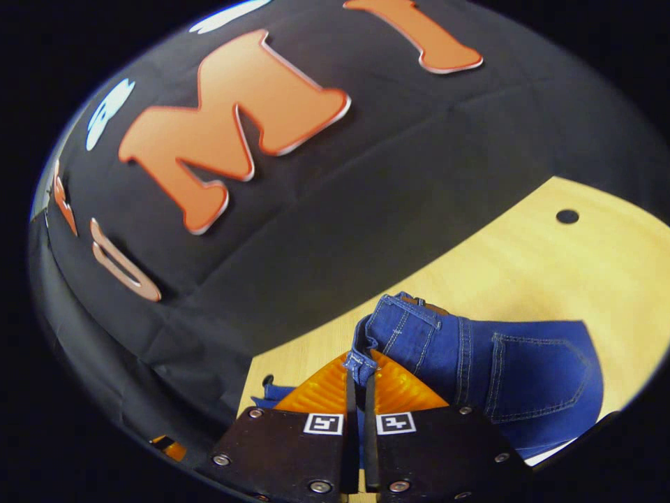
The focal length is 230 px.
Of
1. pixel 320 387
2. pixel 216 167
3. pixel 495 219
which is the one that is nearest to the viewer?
pixel 320 387

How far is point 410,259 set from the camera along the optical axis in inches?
18.33

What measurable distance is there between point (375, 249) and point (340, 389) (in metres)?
0.37

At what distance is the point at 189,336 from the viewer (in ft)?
1.95

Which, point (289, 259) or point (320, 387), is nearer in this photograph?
point (320, 387)

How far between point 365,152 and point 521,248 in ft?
1.16

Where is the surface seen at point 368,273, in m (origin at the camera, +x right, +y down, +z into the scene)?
(0.072, 0.055, 0.481)

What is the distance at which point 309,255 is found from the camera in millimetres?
445

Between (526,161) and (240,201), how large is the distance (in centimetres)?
60.5

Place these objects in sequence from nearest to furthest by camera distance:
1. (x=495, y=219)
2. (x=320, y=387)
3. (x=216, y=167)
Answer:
(x=320, y=387), (x=216, y=167), (x=495, y=219)

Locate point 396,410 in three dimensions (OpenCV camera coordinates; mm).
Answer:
(24, 78, 71)

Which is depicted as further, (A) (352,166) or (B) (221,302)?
(B) (221,302)

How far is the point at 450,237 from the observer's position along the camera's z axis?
0.43 metres

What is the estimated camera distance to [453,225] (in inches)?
16.48

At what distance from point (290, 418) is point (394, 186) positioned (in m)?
0.39

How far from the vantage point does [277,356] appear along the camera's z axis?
0.62 m

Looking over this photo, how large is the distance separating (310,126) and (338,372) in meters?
0.35

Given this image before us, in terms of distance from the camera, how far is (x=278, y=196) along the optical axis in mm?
365

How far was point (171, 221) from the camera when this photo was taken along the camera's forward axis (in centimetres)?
35.6

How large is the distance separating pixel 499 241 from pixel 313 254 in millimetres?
390

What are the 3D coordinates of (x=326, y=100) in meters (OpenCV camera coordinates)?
(-0.020, -0.256, 0.264)

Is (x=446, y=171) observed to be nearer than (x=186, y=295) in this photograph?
Yes

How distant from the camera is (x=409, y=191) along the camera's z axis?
37.5cm
